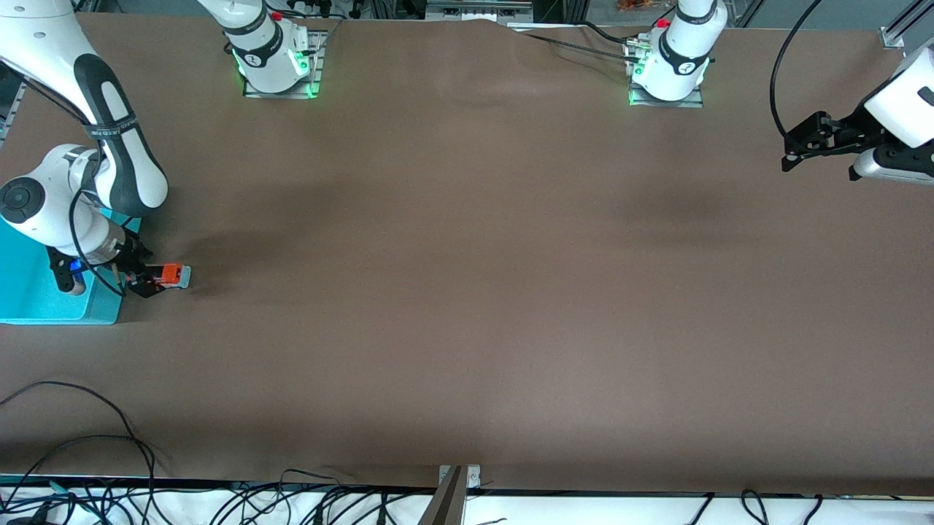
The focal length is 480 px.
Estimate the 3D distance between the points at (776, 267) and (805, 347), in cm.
18.7
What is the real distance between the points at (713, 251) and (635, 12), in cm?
156.7
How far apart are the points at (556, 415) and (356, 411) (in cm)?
41.9
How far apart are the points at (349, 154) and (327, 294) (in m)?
0.364
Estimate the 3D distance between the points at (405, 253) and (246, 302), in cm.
37.5
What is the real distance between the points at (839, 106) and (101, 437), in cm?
190.4
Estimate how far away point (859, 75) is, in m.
1.279
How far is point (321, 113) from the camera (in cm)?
122.8
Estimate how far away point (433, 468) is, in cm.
96.2
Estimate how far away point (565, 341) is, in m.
1.048
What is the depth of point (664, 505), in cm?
95.1
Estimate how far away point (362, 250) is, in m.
1.114
